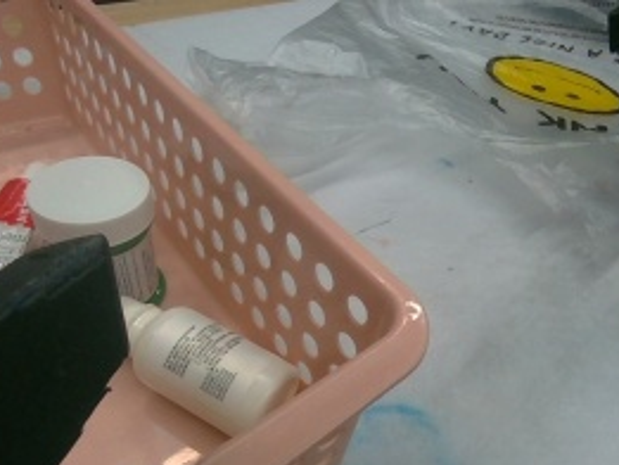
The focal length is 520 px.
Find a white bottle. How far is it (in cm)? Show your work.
Pixel: (228, 380)
Endpoints: (176, 402), (219, 325)
Size in pixels = √((219 - 176)² + (402 - 325)²) = 88 px
Physical size ≈ 2.9 cm
Depth = focal length × physical size / size in pixels = 520 × 2.9 / 88 = 17.1 cm
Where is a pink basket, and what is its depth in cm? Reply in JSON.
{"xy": [15, 84], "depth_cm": 27.5}
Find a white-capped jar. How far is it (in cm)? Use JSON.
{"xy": [88, 195], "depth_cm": 17.8}
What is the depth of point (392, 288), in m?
0.13
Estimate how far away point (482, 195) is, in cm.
30.8
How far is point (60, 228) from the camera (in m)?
0.17
